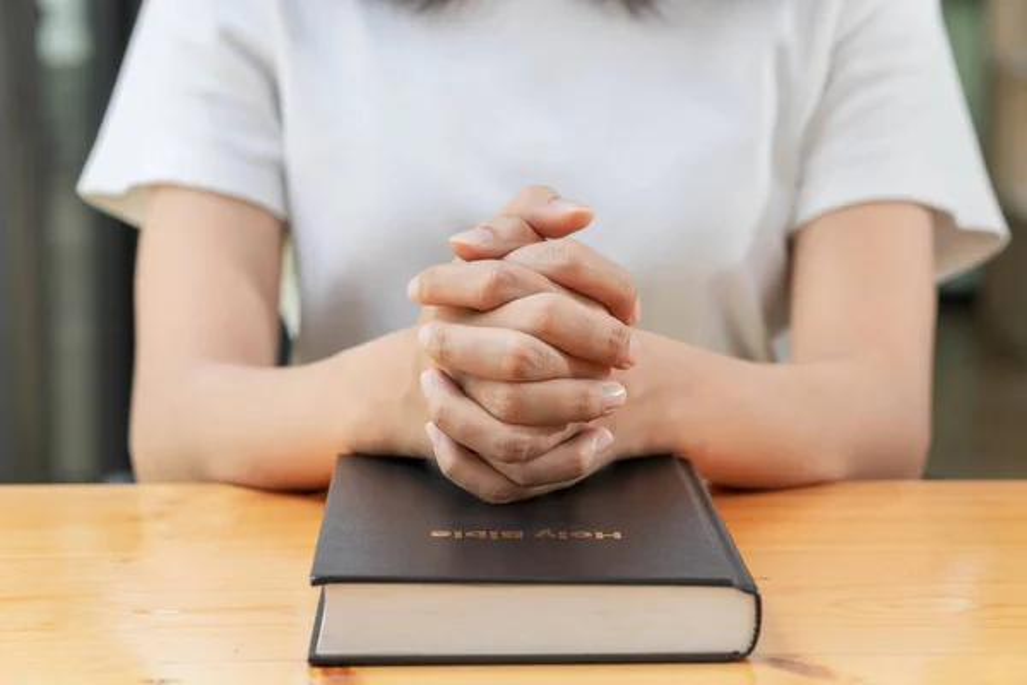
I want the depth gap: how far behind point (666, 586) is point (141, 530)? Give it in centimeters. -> about 13.1 centimeters
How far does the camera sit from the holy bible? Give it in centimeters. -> about 62.0 centimeters
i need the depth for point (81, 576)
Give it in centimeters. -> about 69.7 centimeters
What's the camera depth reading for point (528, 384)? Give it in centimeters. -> about 71.2 centimeters
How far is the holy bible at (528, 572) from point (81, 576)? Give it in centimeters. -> about 18.1 centimeters
